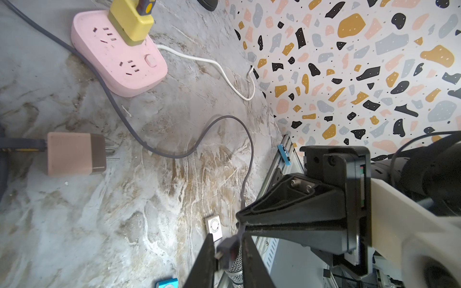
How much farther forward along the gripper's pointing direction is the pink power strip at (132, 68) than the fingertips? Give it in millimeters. 187
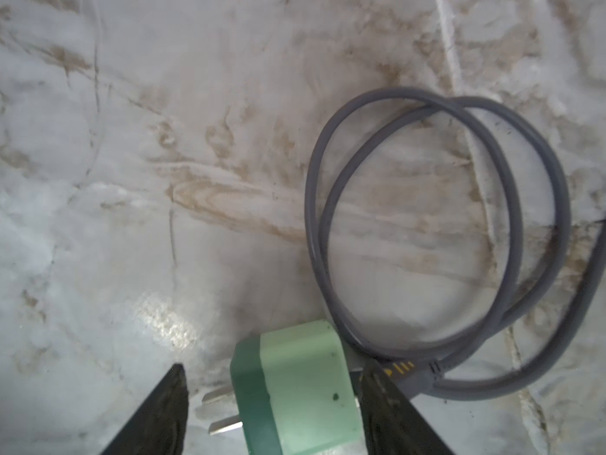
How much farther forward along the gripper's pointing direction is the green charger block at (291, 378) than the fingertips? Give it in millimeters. 7
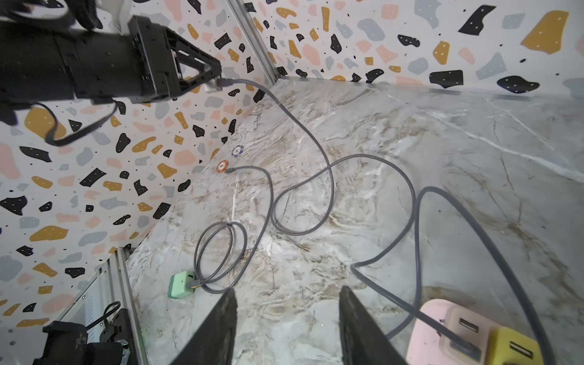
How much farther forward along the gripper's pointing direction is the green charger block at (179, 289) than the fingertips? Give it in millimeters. 205
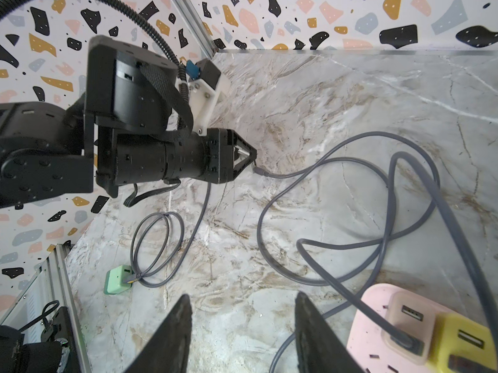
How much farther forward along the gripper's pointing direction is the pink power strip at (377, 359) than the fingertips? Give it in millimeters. 40
